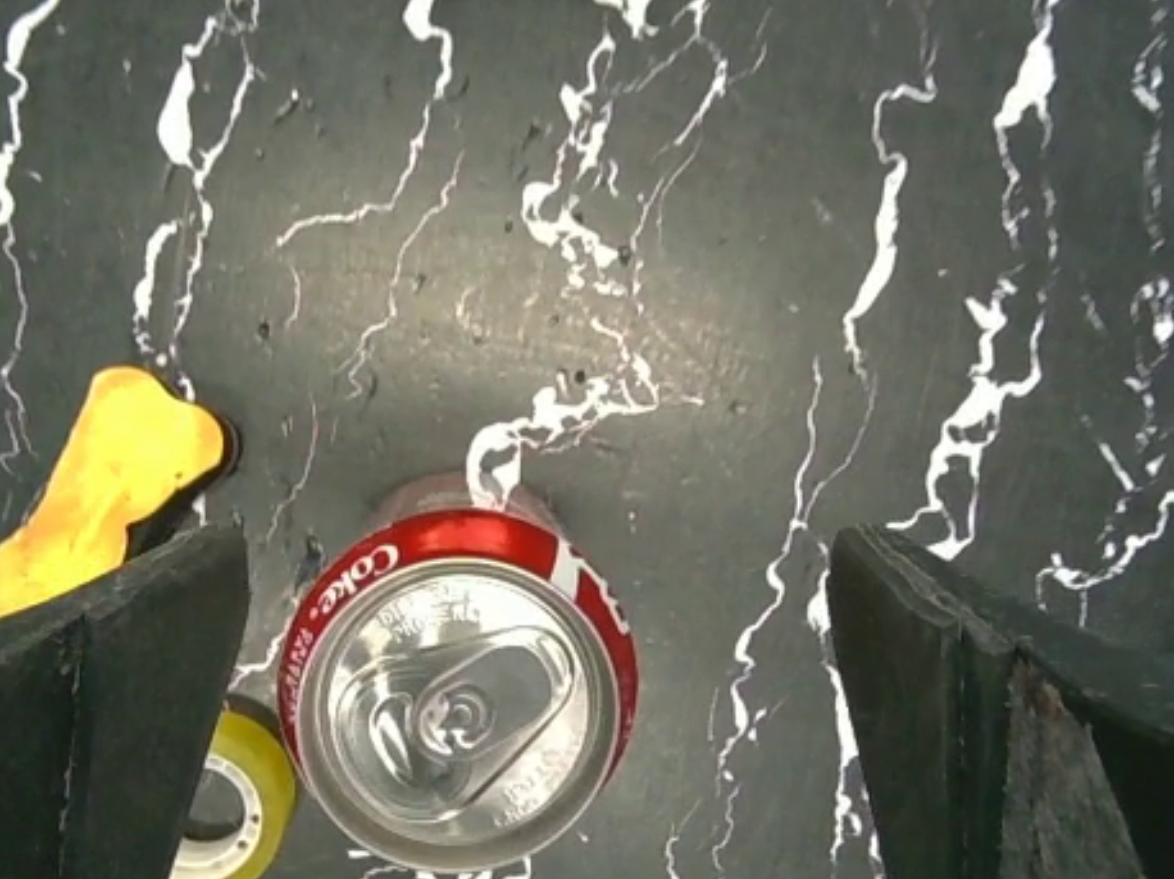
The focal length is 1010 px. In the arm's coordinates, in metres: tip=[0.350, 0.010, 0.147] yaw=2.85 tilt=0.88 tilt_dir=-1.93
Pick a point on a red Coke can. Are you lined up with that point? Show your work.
Red Coke can: pixel (460, 680)
Where the gripper would land if it went straight down: (529, 522)
Gap right in the image ~ -0.011 m
Gap up in the image ~ -0.025 m
Image right, in the arm's axes = (cos(yaw), sin(yaw)) = (cos(2.85), sin(2.85)) = (-0.958, 0.287)
Image up, in the arm's axes = (-sin(yaw), cos(yaw)) = (-0.287, -0.958)
Move = gap right * image right + gap up * image up = -0.011 * (-0.958, 0.287) + (-0.025) * (-0.287, -0.958) = (0.018, 0.021) m
Goal = tip + move = (0.350, 0.010) + (0.018, 0.021) = (0.368, 0.031) m
Length of the move = sqrt(0.018**2 + 0.021**2) = 0.028 m
Lined up (within 0.02 m)? 0.028 >= 0.02, so no
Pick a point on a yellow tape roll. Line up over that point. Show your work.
Yellow tape roll: pixel (255, 811)
Where the gripper would land if it went straight down: (529, 522)
Gap right in the image ~ -0.066 m
Gap up in the image ~ -0.085 m
Image right, in the arm's axes = (cos(yaw), sin(yaw)) = (cos(2.85), sin(2.85)) = (-0.958, 0.287)
Image up, in the arm's axes = (-sin(yaw), cos(yaw)) = (-0.287, -0.958)
Move = gap right * image right + gap up * image up = -0.066 * (-0.958, 0.287) + (-0.085) * (-0.287, -0.958) = (0.088, 0.062) m
Goal = tip + move = (0.350, 0.010) + (0.088, 0.062) = (0.438, 0.072) m
Length of the move = sqrt(0.088**2 + 0.062**2) = 0.108 m
Lined up already (within 0.02 m)? 0.108 >= 0.02, so no
